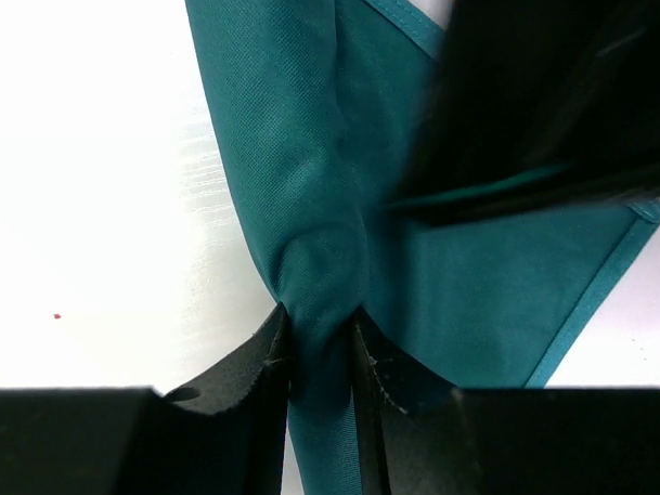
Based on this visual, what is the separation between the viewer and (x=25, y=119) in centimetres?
12.0

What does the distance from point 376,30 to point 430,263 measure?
8.2 centimetres

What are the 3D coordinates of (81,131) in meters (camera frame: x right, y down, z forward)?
(-0.074, -0.034, 0.124)

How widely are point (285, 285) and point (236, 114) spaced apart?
0.171 ft

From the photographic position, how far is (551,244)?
0.170 m

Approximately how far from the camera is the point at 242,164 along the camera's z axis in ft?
0.408

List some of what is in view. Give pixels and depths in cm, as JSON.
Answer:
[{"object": "napkin", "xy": [305, 153], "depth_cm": 12.1}]

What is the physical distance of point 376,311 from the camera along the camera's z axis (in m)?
0.158

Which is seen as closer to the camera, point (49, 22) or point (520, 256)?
point (49, 22)

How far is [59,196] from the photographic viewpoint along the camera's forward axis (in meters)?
0.127

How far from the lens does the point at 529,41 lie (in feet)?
0.252

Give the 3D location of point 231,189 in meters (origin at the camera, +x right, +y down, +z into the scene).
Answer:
(-0.030, -0.018, 0.131)

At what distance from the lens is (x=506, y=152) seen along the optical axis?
91mm

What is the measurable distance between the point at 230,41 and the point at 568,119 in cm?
8.7

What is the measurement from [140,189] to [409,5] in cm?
10.3

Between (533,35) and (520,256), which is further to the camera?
(520,256)

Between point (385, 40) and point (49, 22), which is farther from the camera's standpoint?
point (385, 40)

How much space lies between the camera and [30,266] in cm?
13.0
